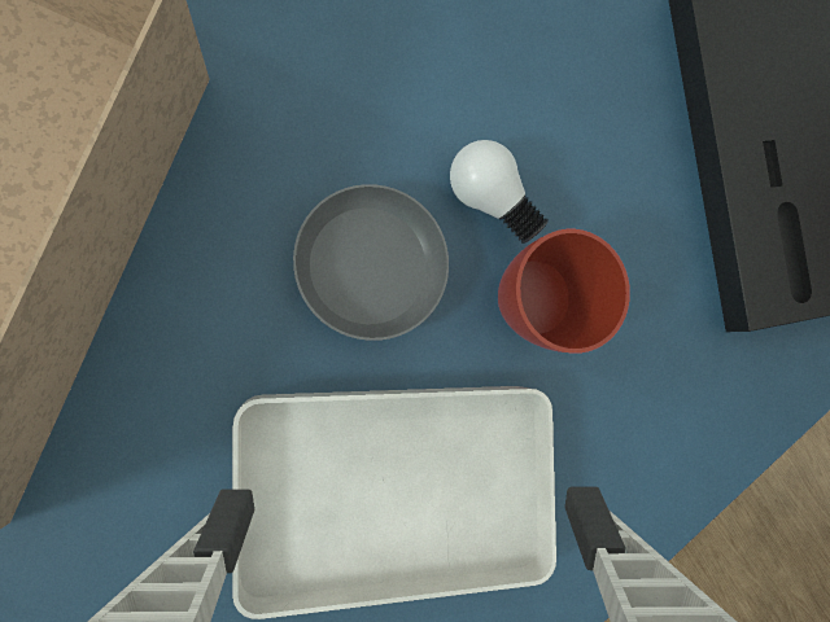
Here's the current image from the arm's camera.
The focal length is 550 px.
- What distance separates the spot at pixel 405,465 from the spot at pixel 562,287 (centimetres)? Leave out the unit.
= 11.7
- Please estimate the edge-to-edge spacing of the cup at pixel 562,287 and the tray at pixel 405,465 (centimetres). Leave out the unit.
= 2.0
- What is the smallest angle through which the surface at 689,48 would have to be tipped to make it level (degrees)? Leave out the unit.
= 90
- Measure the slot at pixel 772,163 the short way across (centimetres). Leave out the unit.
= 0.8
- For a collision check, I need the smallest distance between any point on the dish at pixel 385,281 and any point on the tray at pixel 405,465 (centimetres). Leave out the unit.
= 2.3
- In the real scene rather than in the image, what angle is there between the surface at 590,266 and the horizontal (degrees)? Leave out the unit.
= 80
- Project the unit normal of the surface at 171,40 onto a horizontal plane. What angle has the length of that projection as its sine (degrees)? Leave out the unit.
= 90
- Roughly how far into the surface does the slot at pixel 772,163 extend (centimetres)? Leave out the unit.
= 0.4
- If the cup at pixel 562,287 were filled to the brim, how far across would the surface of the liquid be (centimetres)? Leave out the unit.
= 5.0
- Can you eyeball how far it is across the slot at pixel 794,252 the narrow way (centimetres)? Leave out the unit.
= 1.4
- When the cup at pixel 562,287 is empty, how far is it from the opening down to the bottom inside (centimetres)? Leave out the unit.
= 3.8
